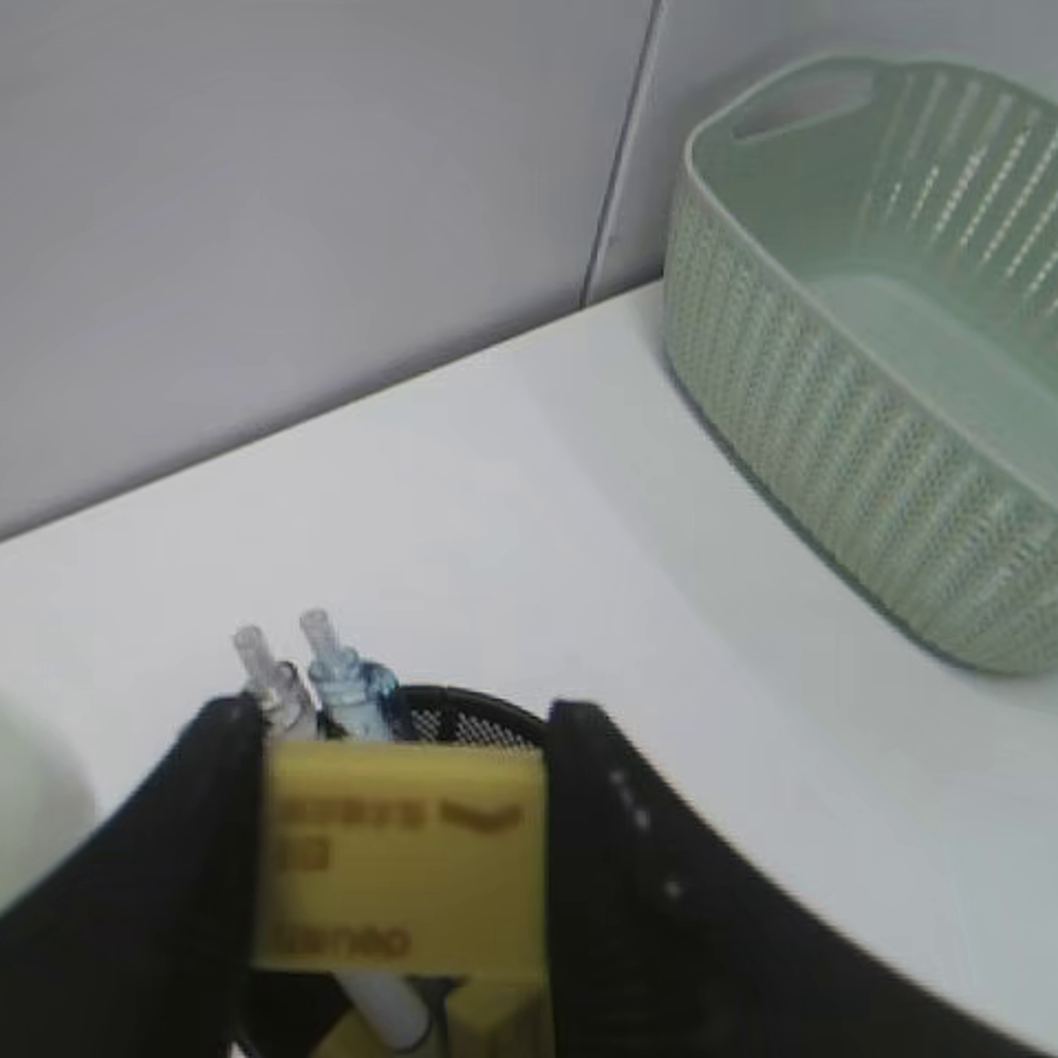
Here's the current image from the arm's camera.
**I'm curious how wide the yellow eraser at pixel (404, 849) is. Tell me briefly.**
roughly 2.8 cm

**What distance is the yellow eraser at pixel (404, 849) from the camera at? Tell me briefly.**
Around 11.0 cm.

